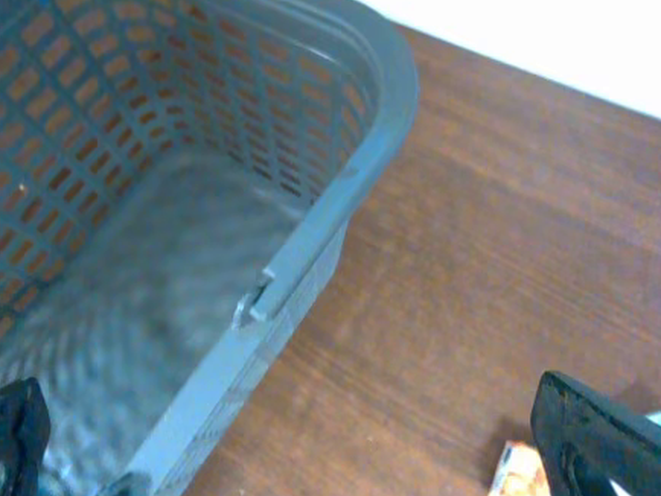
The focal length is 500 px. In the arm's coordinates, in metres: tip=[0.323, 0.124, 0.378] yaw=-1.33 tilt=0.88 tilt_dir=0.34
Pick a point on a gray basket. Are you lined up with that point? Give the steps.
Gray basket: pixel (87, 183)
Spot straight below the gripper: (340, 436)
Error right in the image ≈ -0.235 m
Error up in the image ≈ 0.221 m
Image right, in the arm's axes = (cos(yaw), sin(yaw)) = (cos(-1.33), sin(-1.33)) = (0.238, -0.971)
Image up, in the arm's axes = (-sin(yaw), cos(yaw)) = (0.971, 0.238)
Move = error right * image right + error up * image up = -0.235 * (0.238, -0.971) + 0.221 * (0.971, 0.238) = (0.159, 0.281) m
Goal = tip + move = (0.323, 0.124) + (0.159, 0.281) = (0.482, 0.405) m
Length of the move = sqrt(0.159^2 + 0.281^2) = 0.323 m
Lined up (within 0.02 m)? 0.323 >= 0.02, so no
